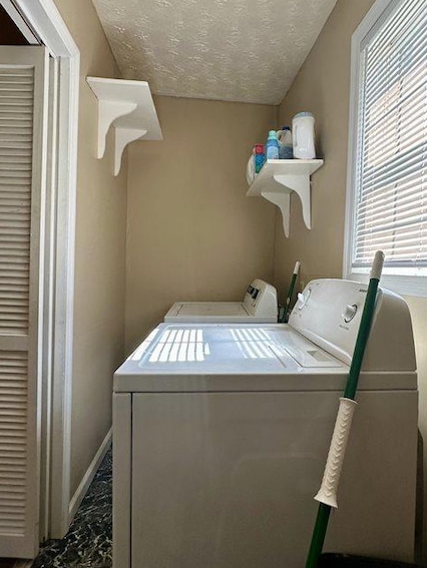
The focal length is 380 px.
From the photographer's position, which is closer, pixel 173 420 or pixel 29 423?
pixel 173 420

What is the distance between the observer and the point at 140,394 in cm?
91

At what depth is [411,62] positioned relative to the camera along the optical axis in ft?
3.50

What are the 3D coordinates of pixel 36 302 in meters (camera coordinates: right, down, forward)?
(-0.69, 0.06, 1.57)

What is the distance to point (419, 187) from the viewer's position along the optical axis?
105 cm

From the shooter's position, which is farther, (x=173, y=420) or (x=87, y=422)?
(x=87, y=422)

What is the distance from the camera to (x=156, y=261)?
294 cm

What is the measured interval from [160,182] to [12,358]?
1.70 m

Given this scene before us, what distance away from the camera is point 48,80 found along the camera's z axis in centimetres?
151

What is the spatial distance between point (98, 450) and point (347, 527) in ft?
5.53

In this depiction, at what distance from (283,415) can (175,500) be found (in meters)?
0.31

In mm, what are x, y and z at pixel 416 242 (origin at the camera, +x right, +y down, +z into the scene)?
(589, -122, 1067)

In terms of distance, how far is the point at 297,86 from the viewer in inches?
92.6

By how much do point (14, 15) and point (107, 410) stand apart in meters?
2.08

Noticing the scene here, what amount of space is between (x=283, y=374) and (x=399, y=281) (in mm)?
507

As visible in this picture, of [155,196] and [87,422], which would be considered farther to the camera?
[155,196]

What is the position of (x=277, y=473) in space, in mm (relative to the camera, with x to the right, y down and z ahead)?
(151, 434, 931)

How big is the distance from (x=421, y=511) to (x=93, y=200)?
1818 mm

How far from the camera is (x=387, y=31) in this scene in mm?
1197

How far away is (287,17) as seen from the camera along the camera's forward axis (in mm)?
1749

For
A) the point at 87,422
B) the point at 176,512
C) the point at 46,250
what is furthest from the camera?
the point at 87,422

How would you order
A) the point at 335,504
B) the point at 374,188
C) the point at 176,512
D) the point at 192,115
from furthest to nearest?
the point at 192,115 → the point at 374,188 → the point at 176,512 → the point at 335,504

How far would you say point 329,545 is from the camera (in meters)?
0.95
